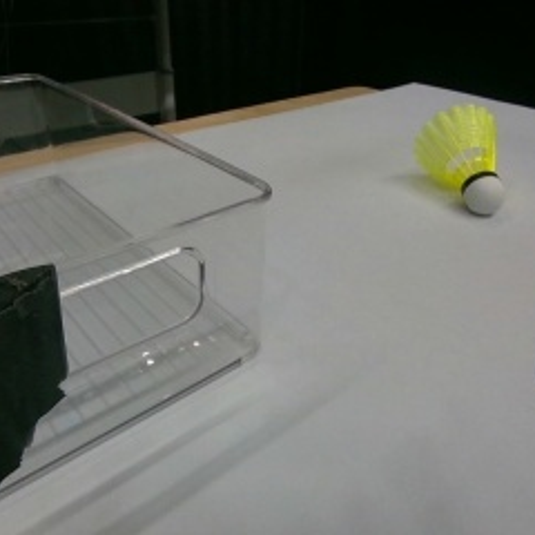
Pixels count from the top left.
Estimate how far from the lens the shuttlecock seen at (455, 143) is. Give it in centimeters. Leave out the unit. 35.3
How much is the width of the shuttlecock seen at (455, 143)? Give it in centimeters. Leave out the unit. 5.2
